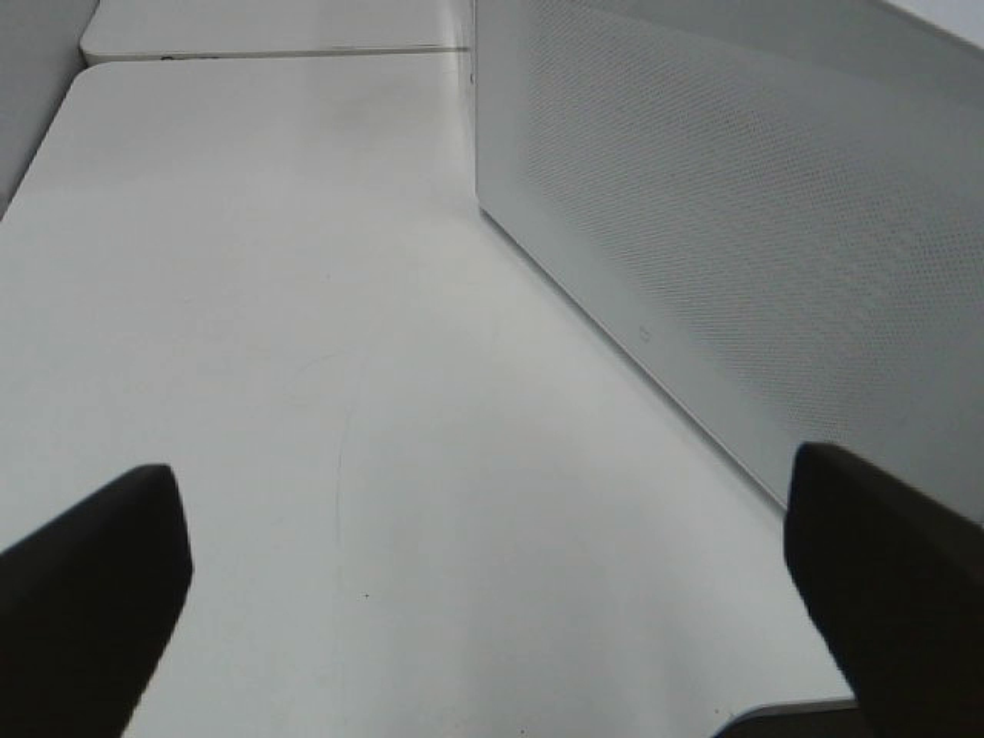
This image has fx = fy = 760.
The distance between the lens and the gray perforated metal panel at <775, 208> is 31cm.
